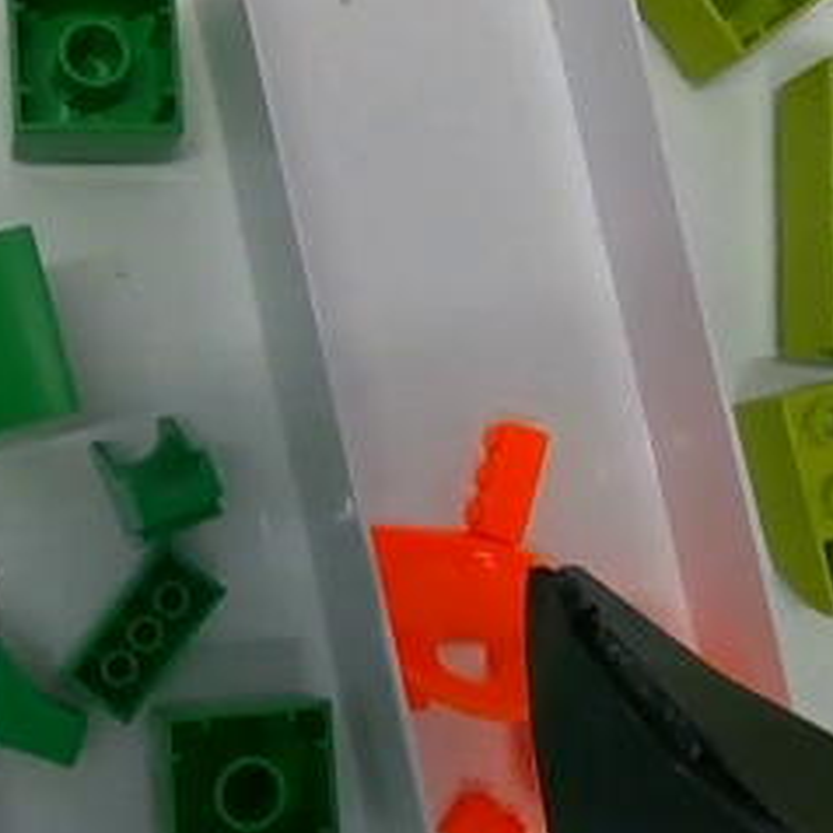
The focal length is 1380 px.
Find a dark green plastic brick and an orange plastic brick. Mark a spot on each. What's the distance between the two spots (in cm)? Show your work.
Dark green plastic brick: at (246, 771), depth ≈ 25.0 cm
Orange plastic brick: at (477, 824), depth ≈ 27.3 cm
Offset in the image plane ≈ 4.8 cm
Depth offset = 27.3 - 25.0 = 2.3 cm
Straight-line distance = sqrt(offset in the image plane^2 + depth offset^2) = sqrt(4.8^2 + 2.3^2) = 5.3 cm
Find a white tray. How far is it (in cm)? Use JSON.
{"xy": [477, 204], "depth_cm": 29.3}
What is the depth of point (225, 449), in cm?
27.5
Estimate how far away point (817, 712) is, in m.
0.299
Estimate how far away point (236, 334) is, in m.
0.278
